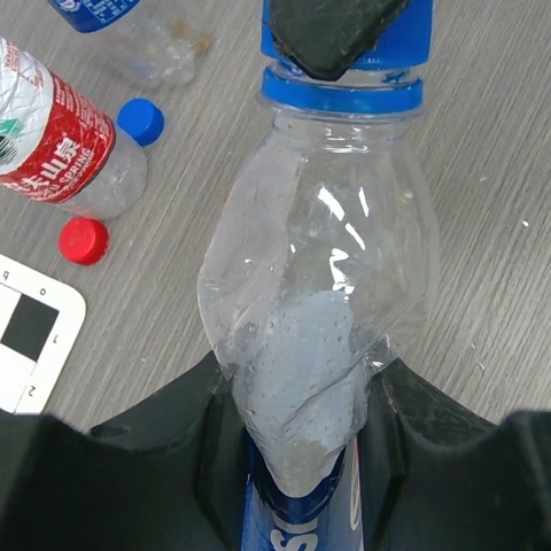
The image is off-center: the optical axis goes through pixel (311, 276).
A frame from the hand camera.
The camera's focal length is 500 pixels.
<question>Hey, could you tell me where the blue label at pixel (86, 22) sits relative to the gripper camera? Give me x, y, z in millimeters, with the axes defined as x right, y up, z backward.</question>
<answer>-125, 142, -274</answer>
